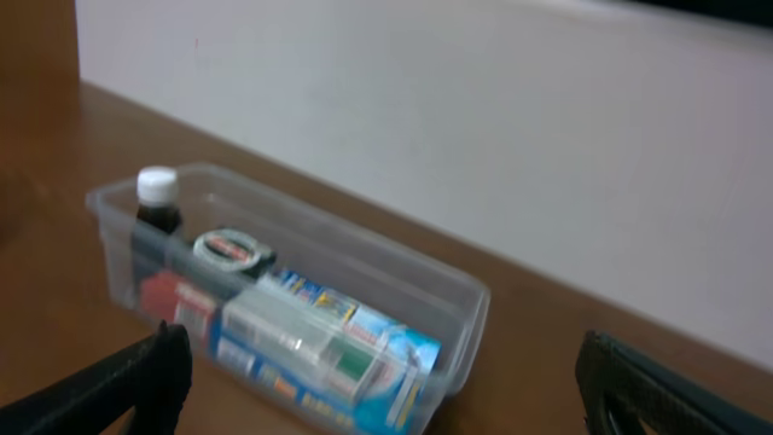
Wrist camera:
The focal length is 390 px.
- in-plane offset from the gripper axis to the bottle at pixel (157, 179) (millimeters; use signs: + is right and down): [-187, 34]
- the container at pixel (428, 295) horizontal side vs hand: right
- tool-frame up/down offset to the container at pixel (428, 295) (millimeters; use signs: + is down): 138
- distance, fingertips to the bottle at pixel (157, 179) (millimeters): 298
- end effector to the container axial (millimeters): 217
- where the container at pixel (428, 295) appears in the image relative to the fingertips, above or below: above
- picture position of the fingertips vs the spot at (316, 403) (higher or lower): higher
